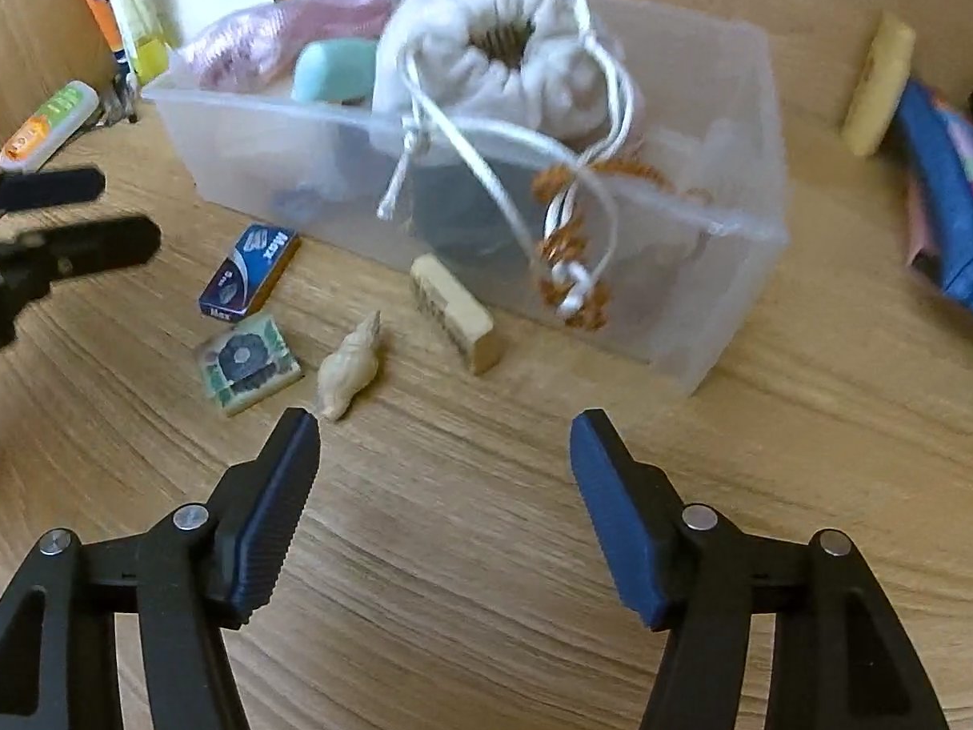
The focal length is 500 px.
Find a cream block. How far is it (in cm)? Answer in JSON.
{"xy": [454, 310], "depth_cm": 15.8}
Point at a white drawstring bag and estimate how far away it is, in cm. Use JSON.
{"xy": [506, 62], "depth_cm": 13.0}
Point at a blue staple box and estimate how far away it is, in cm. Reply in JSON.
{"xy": [250, 270], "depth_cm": 20.0}
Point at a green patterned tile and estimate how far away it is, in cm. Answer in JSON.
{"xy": [246, 362], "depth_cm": 16.4}
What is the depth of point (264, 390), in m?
0.166
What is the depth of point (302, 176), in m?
0.181
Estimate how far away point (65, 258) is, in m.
0.120
